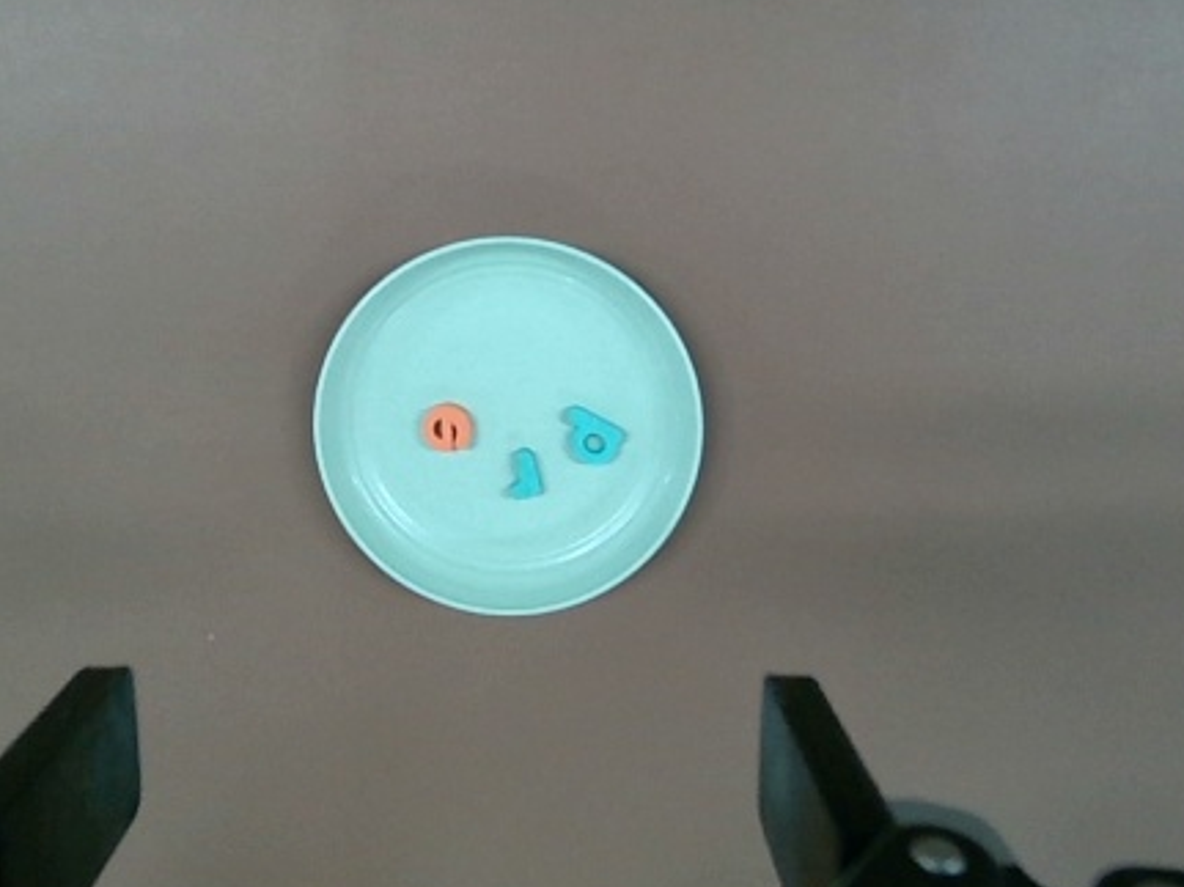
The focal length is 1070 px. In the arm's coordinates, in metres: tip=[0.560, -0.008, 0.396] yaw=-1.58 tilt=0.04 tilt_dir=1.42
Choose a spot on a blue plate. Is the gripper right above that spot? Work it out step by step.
Blue plate: at (526, 333)
Where the gripper would land: (534, 343)
Gap right in the picture ≈ -0.004 m
Gap up in the picture ≈ 0.005 m
Picture right, in the arm's axes = (cos(yaw), sin(yaw)) = (cos(-1.58), sin(-1.58)) = (-0.009, -1.000)
Picture up, in the arm's axes = (-sin(yaw), cos(yaw)) = (1.000, -0.009)
Move = gap right × picture right + gap up × picture up = -0.004 × (-0.009, -1.000) + 0.005 × (1.000, -0.009) = (0.005, 0.004) m
Goal = tip + move = (0.560, -0.008) + (0.005, 0.004) = (0.565, -0.004) m
Distance to move = √(0.005² + 0.004²) = 0.006 m
Lined up (within 0.02 m)? 0.006 < 0.02, so yes
